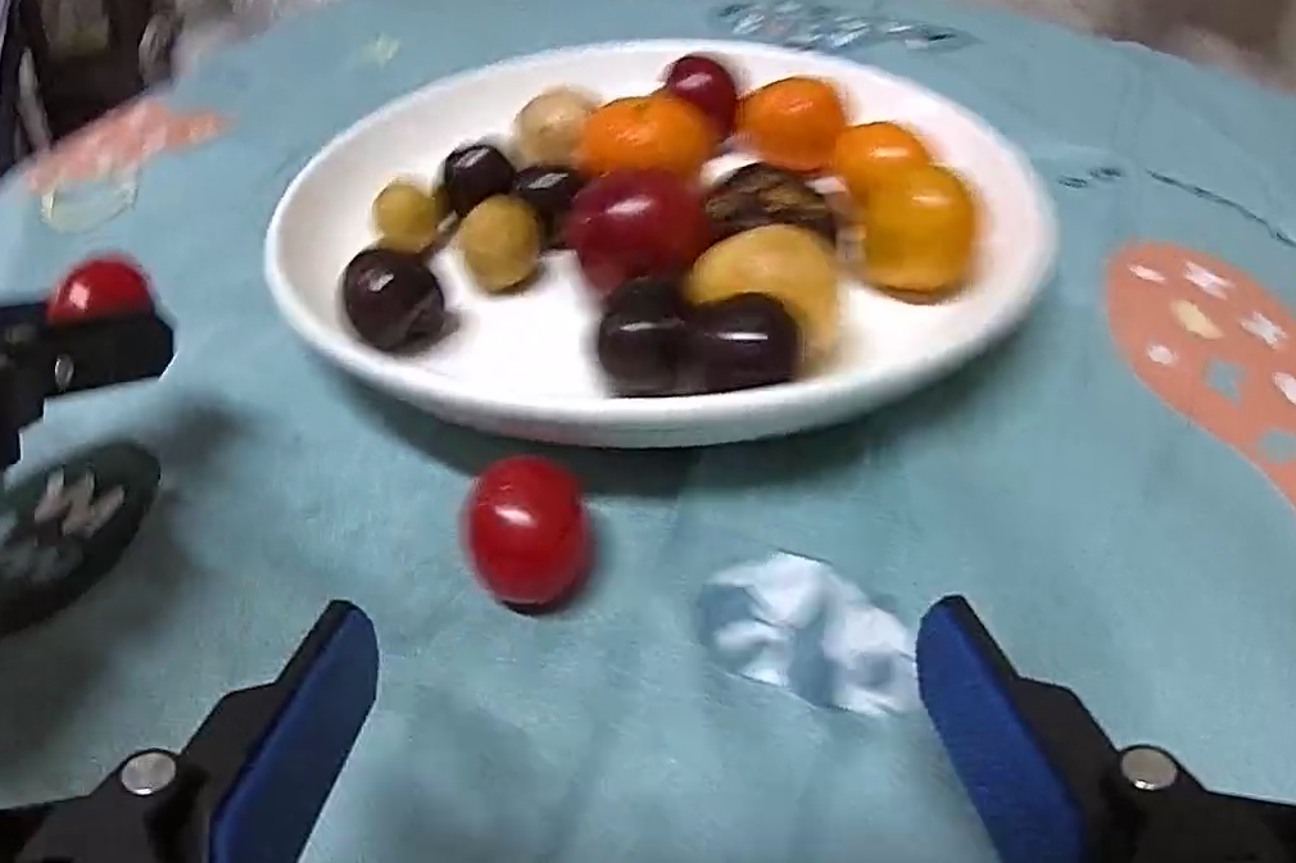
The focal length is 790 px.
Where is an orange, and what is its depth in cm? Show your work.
Pixel: (649, 131)
Edges: (582, 132), (715, 136)
Size in the image = √((715 − 582)² + (136 − 132)²) = 133 px
Physical size ≈ 4.6 cm
Depth = focal length × physical size ÷ size in the image = 790 × 4.6 ÷ 133 = 27.3 cm
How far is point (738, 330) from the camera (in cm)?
17.0
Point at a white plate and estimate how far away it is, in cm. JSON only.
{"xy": [515, 368], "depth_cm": 21.5}
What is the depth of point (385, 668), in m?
0.151
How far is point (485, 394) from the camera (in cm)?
16.2
